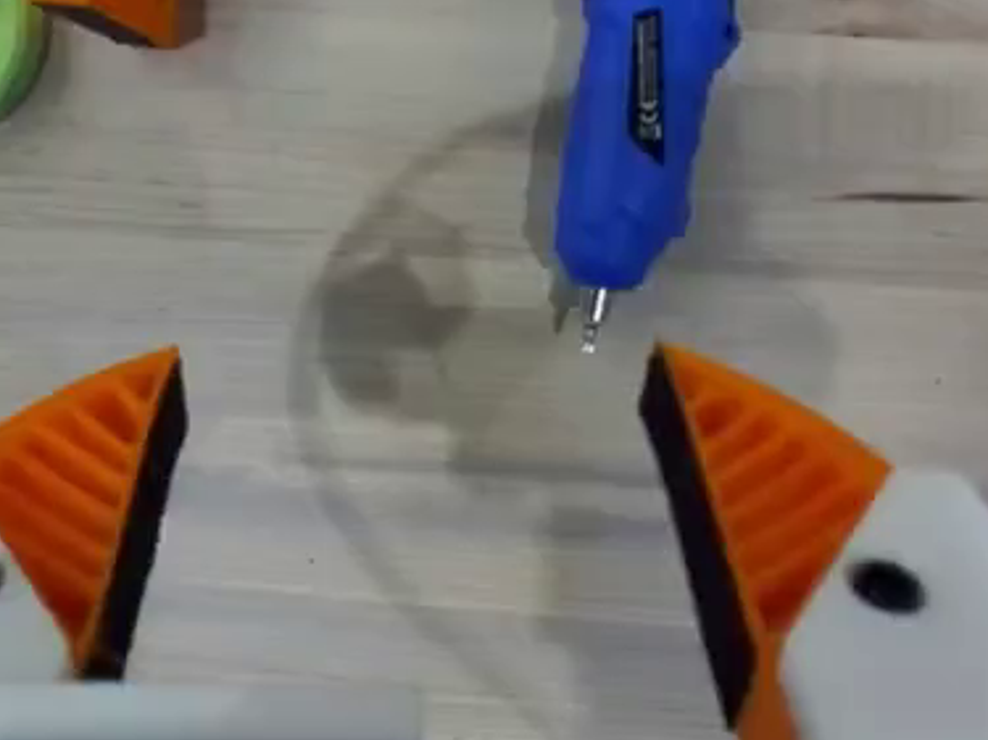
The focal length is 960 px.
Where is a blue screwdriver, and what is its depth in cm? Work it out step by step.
Location: (662, 40)
Edges: (574, 95), (704, 115)
Size in the image = √((704 - 574)² + (115 - 95)²) = 132 px
Physical size ≈ 4.5 cm
Distance from the camera = focal length × physical size / size in the image = 960 × 4.5 / 132 = 32.7 cm
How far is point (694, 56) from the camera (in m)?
0.328
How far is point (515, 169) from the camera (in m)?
0.375
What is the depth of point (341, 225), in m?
0.383
